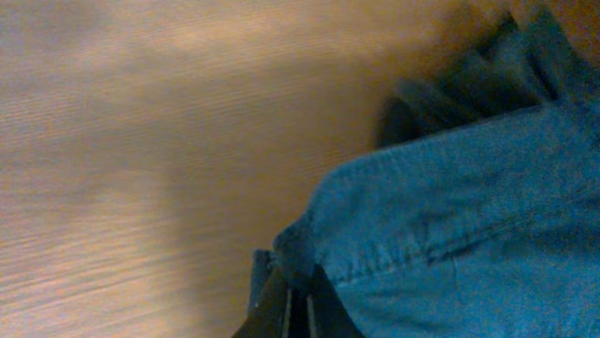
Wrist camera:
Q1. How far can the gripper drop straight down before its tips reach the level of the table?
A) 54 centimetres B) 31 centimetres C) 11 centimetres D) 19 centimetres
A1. C) 11 centimetres

